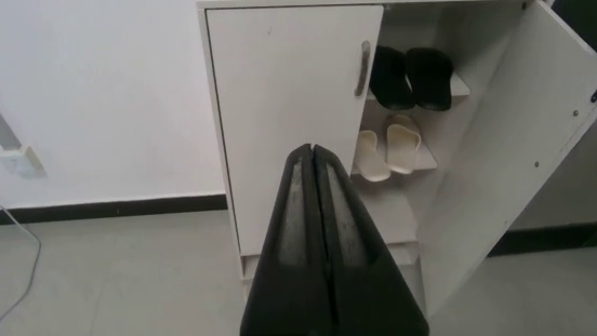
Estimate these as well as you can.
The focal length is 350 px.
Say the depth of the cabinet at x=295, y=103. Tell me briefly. About 65.0 centimeters.
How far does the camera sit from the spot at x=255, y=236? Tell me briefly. Somewhere near 93.7 centimeters.
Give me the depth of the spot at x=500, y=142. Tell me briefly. About 72.6 centimeters.
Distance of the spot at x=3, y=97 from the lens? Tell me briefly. It's about 88.2 centimeters away.
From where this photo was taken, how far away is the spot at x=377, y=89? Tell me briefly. The camera is 77.0 centimeters from the spot at x=377, y=89.
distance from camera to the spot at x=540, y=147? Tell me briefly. Estimated at 62.6 centimeters.
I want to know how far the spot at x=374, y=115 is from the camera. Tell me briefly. The spot at x=374, y=115 sits about 108.1 centimeters away.
